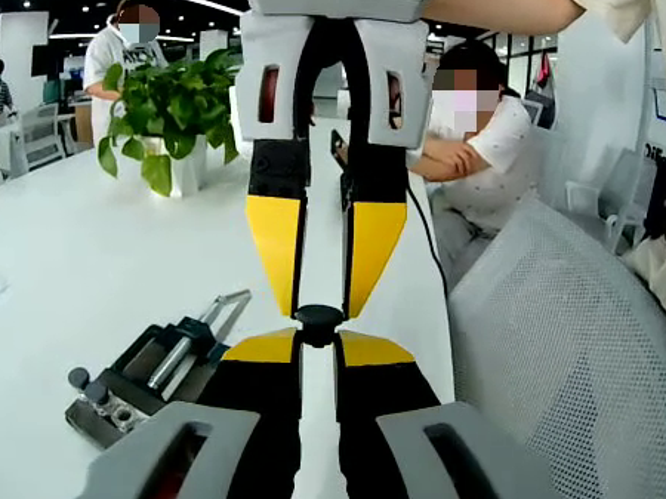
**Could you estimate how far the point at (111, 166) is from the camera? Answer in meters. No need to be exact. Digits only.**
0.49

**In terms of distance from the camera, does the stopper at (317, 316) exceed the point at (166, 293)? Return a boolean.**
False

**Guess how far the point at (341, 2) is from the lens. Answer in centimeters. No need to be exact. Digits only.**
10

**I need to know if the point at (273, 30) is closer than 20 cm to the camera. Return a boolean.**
True

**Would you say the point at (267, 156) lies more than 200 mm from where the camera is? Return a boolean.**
False

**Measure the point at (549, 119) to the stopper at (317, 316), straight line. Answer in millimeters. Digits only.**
2343

